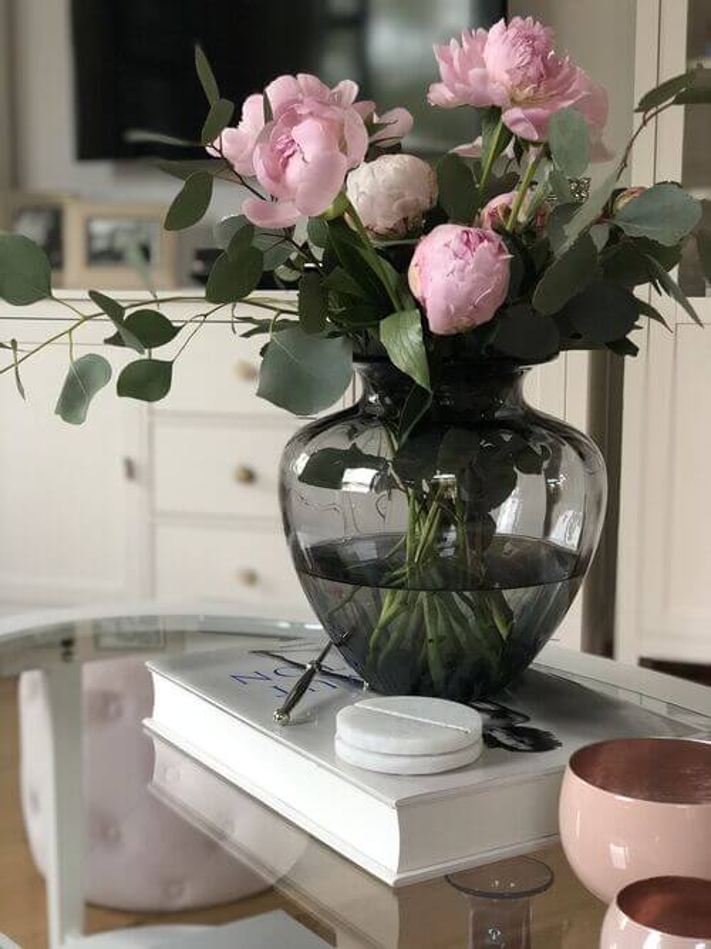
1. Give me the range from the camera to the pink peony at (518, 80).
Approximately 1.54 m.
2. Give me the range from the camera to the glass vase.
Approximately 1.59 m.
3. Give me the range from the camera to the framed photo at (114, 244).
Approximately 4.51 m.
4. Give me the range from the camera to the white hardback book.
Approximately 1.44 m.
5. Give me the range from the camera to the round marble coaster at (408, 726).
Approximately 1.49 m.
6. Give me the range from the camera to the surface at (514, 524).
Approximately 1.59 m.
